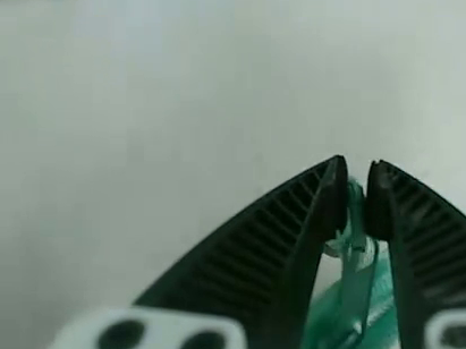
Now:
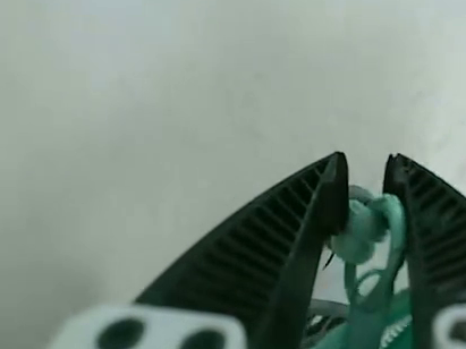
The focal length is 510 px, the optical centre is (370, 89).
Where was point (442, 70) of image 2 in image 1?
[445, 149]
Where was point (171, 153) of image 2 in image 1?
[176, 201]
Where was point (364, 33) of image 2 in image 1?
[374, 105]
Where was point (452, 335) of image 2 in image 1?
on the gripper
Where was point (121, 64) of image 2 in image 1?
[140, 109]
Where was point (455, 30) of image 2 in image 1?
[459, 111]
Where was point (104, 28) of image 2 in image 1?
[129, 74]
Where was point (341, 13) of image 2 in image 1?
[355, 83]
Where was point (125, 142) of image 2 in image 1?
[132, 185]
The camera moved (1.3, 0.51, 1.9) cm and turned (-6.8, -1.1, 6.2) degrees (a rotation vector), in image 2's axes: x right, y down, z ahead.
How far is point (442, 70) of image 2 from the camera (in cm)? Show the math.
Match in image 1: (445, 149)
Lens distortion: small
Corrected for the turn = (445, 149) rotated by (6.8, 1.1, -6.2) degrees = (457, 79)
Disparity in x = 457 - 442 = 15 px
Pixels from centre = 457 - 370 = 87 px
Depth = (focal length * move right - pixels from centre * move ahead) / disparity = (510 * 1.3 - 87 * 1.9) / 15 = (663 - 165.3) / 15 = 497.7 / 15 = 33.2 cm
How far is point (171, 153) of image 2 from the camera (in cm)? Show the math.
Match in image 1: (176, 201)
Lens distortion: small
Corrected for the turn = (176, 201) rotated by (6.8, 1.1, -6.2) degrees = (201, 158)
Disparity in x = 201 - 171 = 30 px
Pixels from centre = 201 - 370 = -169 px
Depth = (focal length * move right - pixels from centre * move ahead) / disparity = (510 * 1.3 - (-169) * 1.9) / 30 = (663 - (-321.1)) / 30 = 984.1 / 30 = 32.8 cm
